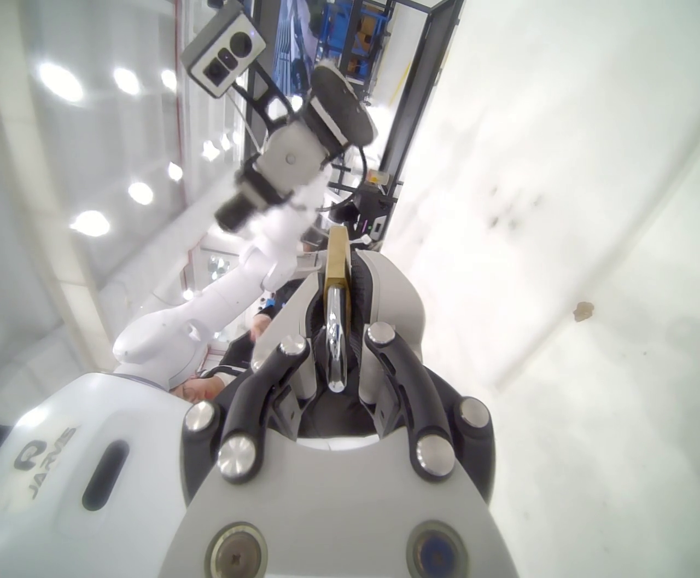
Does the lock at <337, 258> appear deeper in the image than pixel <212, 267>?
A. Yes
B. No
B
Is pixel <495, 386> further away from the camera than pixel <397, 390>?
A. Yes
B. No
A
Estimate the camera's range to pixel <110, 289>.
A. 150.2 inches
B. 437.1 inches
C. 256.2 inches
A
